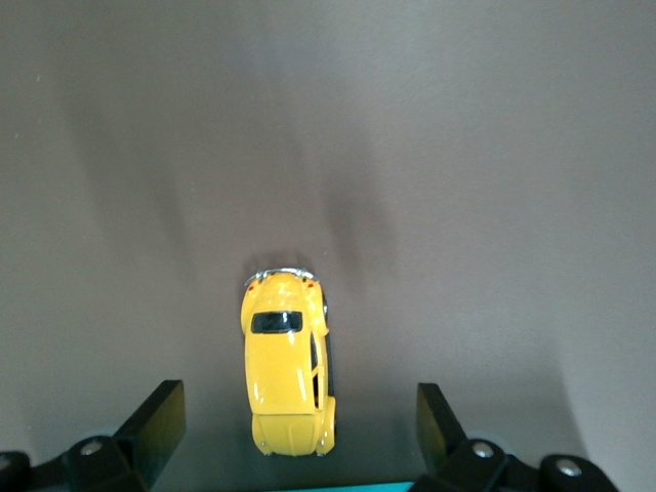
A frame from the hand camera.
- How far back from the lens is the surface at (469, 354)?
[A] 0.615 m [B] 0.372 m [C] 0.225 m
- [C]
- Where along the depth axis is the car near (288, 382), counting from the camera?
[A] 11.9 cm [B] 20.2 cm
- [B]
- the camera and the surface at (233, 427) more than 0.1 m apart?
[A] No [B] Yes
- [B]
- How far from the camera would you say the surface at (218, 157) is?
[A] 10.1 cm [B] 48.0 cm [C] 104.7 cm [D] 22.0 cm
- [D]
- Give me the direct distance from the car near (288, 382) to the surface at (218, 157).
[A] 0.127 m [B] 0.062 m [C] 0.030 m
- [A]
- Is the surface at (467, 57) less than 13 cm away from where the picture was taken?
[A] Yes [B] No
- [B]
